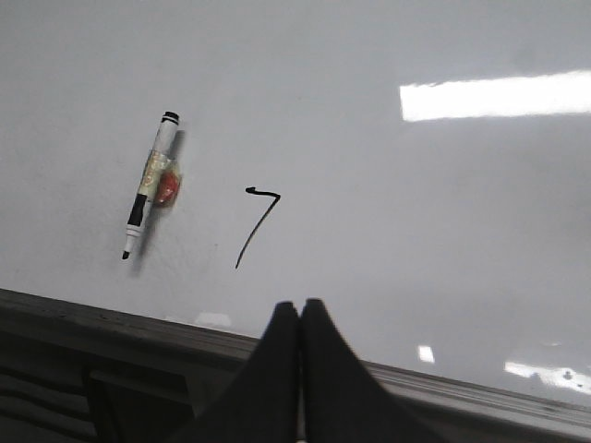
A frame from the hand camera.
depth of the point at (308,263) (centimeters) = 34.5
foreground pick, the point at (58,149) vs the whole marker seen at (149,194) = whole marker seen at (149,194)
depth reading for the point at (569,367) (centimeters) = 26.8
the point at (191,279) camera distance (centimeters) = 38.0
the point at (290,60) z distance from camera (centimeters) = 39.9
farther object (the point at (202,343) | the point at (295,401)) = point at (202,343)
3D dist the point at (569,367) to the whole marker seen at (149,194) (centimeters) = 33.1
